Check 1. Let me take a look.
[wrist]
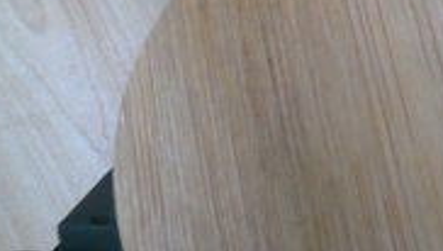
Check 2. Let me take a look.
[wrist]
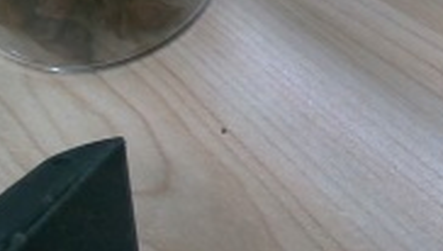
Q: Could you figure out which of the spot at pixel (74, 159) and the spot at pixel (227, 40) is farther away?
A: the spot at pixel (227, 40)
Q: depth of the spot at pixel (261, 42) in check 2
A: approximately 5.0 inches
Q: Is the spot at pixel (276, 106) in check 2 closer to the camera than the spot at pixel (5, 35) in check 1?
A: yes
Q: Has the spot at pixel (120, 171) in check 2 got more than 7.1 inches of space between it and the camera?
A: no
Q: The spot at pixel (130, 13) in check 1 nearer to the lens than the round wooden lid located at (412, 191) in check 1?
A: no
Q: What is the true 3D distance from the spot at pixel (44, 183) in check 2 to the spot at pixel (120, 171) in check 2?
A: approximately 0.5 inches
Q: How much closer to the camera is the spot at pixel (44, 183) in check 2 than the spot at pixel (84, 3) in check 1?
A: 4.3 inches
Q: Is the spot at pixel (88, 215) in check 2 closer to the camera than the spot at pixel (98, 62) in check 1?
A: yes
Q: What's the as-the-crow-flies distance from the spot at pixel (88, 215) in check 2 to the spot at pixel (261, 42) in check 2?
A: approximately 2.6 inches
